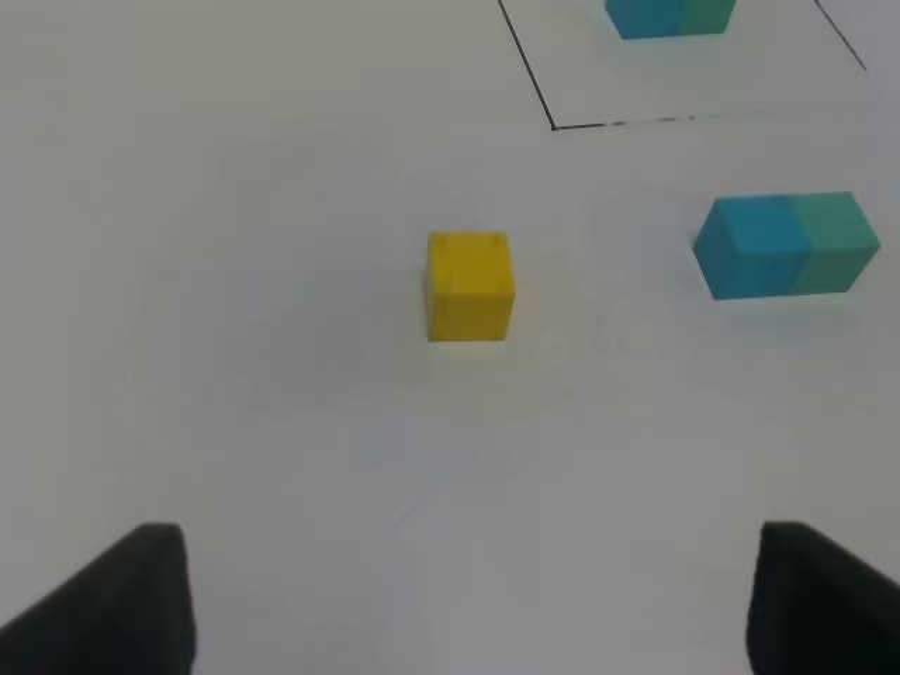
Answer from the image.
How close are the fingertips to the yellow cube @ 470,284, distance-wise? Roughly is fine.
around 0.29 m
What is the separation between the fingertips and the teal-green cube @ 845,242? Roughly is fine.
around 0.39 m
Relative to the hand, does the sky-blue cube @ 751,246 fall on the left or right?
right
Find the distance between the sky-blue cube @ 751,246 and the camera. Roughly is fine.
around 0.45 m
